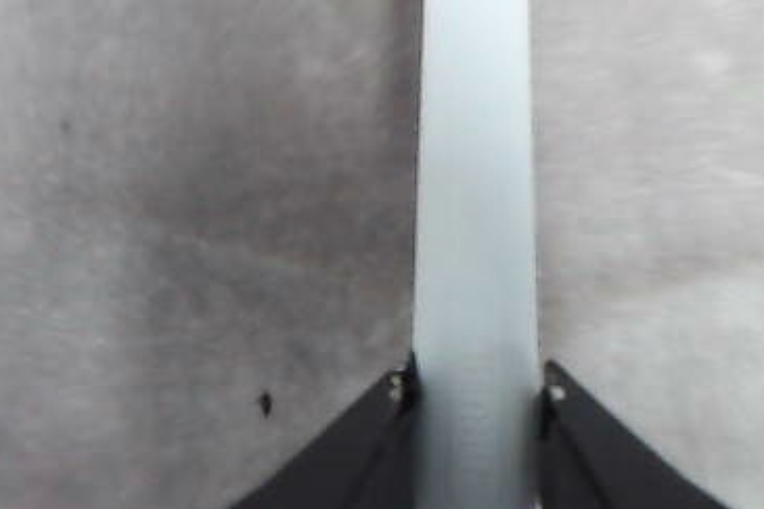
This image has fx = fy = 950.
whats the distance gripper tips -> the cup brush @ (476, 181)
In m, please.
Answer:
Approximately 0.031 m.
